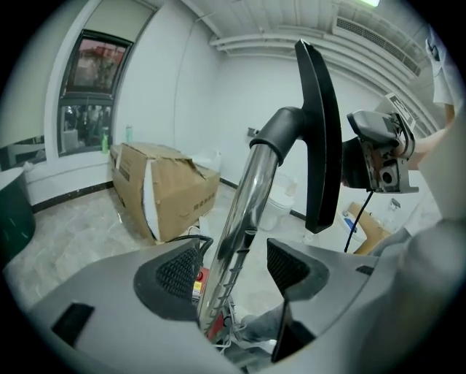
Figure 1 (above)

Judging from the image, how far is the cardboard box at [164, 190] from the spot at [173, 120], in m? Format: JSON {"answer_m": 1.43}
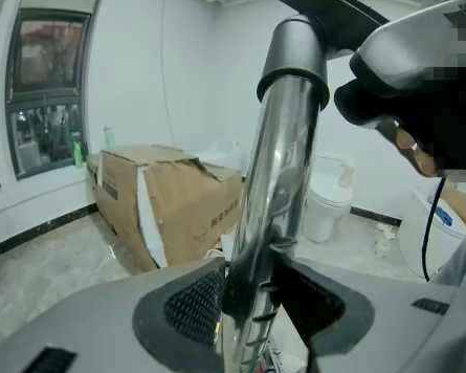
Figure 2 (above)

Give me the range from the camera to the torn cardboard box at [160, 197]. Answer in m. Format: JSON {"answer_m": 0.62}
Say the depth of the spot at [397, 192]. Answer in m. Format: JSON {"answer_m": 1.13}
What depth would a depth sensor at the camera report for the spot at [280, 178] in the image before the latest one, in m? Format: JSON {"answer_m": 1.40}
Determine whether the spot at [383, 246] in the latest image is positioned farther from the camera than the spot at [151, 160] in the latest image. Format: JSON {"answer": true}
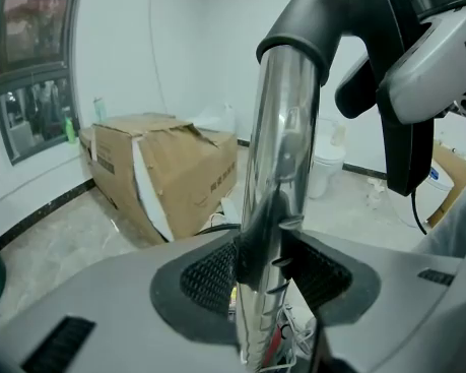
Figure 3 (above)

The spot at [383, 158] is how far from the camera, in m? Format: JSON {"answer_m": 1.20}
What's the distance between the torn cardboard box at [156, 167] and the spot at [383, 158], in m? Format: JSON {"answer_m": 2.07}
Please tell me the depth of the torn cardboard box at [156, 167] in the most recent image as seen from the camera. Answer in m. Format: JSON {"answer_m": 0.58}
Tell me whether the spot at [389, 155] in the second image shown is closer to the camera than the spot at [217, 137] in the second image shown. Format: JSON {"answer": true}
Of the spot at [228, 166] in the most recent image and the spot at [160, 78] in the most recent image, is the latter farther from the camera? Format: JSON {"answer": true}
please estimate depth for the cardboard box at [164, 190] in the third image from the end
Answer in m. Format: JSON {"answer_m": 0.56}
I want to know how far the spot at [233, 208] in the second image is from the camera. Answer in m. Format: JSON {"answer_m": 1.19}
